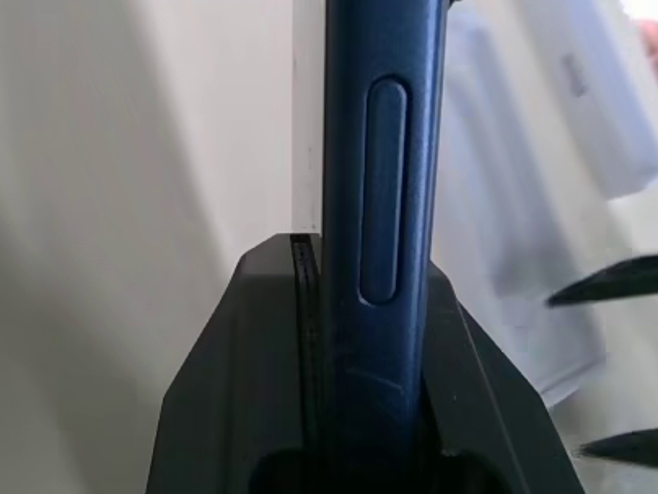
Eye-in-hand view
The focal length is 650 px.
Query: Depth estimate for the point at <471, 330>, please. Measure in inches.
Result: ~3.0 in
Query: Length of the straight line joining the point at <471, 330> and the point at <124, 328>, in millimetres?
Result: ~79 mm
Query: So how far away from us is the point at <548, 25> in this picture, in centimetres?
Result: ~43.0 cm
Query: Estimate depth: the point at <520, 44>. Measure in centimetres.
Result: ~39.2 cm
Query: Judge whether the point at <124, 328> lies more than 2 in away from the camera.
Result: yes
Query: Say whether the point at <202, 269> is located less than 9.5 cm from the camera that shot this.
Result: no
